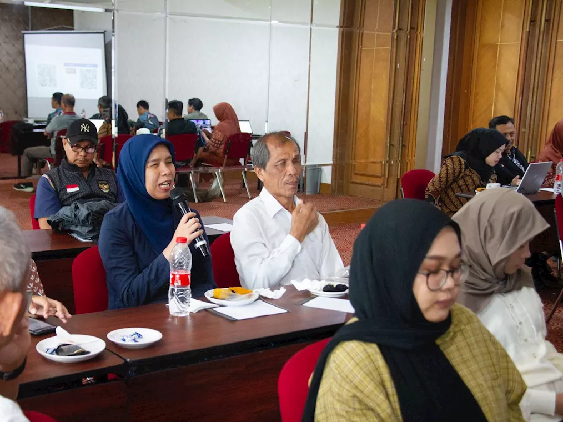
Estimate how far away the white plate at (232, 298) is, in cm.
261.5
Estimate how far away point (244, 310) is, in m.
2.547
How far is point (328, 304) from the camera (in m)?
2.666
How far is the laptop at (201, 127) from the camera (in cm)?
827.3
